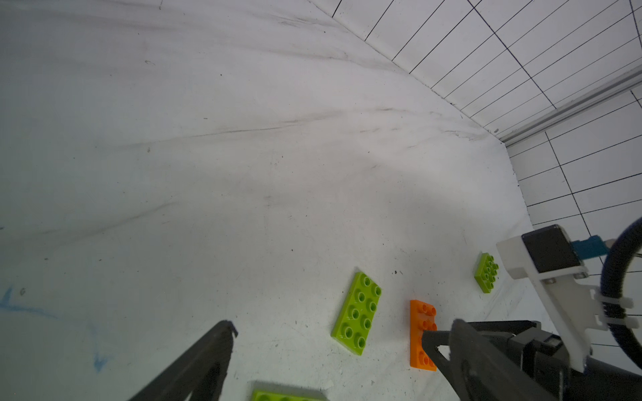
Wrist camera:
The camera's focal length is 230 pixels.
How far apart are the jaw tips and the orange brick near (422,311), in millimetres? Tell me briefly.
It measures 211 mm.

I need the distance from the fingertips to the lime-green studded plastic brick near (353,324). [millimetres] Tell me briefly.
About 130 mm.

